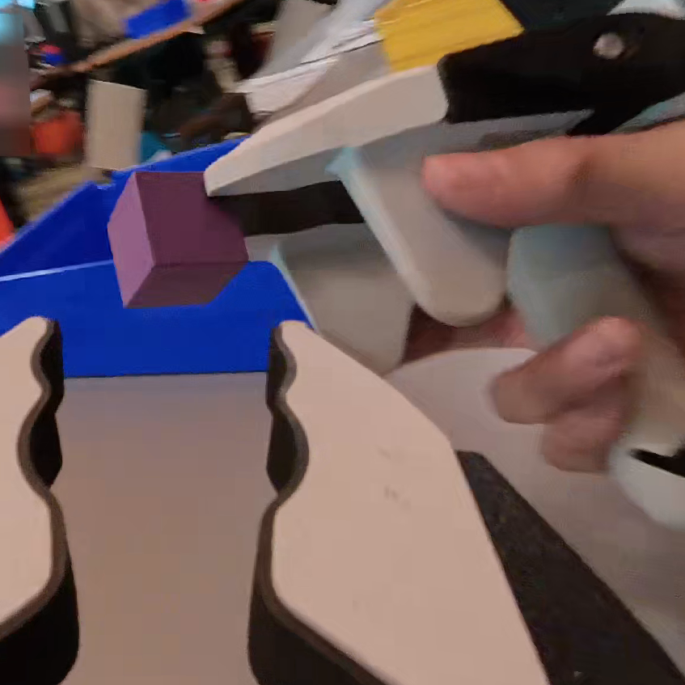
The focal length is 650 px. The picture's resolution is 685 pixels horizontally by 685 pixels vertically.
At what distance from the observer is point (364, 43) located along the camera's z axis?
1.224m

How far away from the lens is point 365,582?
0.245ft

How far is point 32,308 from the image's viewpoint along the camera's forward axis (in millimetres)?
453

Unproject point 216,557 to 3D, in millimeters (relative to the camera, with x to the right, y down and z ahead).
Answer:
(-62, 106, 310)

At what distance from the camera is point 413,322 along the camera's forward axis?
234mm

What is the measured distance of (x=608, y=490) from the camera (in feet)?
0.996

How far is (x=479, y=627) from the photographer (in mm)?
73

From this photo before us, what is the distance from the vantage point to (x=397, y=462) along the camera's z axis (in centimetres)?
9.3

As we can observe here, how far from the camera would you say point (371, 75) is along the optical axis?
101.8cm

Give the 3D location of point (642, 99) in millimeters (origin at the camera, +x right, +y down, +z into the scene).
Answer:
(66, -56, 181)

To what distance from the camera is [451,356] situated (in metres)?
0.409
